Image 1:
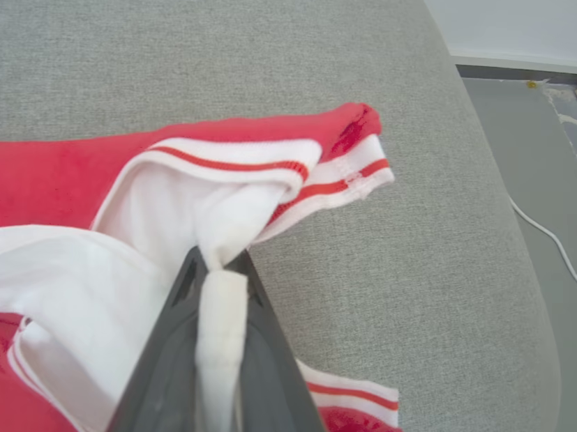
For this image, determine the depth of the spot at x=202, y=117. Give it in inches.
8.3 inches

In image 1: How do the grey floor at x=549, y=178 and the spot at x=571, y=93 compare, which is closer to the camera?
the grey floor at x=549, y=178

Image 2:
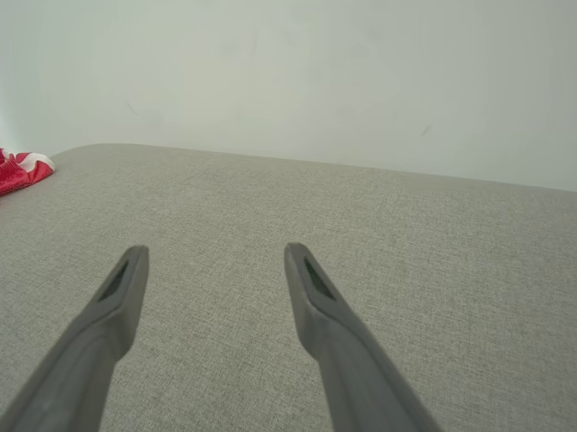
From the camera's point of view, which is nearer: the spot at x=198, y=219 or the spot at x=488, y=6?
the spot at x=198, y=219

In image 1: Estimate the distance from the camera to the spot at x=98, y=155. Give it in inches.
6.8 inches

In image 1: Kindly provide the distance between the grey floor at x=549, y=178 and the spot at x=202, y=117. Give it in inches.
35.2 inches

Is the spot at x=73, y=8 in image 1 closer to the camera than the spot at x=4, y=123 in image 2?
yes

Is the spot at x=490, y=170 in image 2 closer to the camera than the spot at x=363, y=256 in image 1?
no

